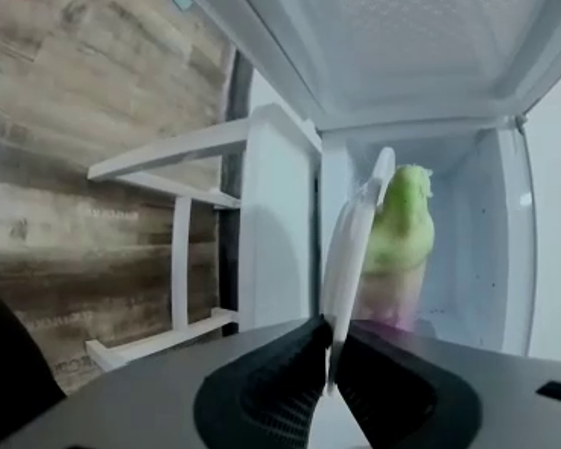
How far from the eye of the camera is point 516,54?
0.252 feet

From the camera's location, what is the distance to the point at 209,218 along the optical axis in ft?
2.192

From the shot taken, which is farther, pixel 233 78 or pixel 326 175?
pixel 233 78

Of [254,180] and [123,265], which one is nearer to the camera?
[254,180]

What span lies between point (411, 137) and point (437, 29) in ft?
0.482

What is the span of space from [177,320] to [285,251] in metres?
0.474

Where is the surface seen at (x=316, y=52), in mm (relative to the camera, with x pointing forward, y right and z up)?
(125, 19, 111)

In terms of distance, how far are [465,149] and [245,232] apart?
300 millimetres

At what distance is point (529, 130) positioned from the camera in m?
0.142

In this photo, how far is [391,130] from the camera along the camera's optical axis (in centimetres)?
21.8

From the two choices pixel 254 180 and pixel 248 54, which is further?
pixel 254 180

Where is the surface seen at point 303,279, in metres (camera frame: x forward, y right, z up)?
(0.240, 0.023, -0.058)

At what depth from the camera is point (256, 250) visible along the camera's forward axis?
179 mm

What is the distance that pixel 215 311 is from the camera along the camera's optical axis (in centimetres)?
66.4

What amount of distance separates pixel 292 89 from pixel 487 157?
0.777 feet

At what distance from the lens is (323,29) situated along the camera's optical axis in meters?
0.104

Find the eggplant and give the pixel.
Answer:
(394,238)

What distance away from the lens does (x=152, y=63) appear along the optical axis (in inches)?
19.04
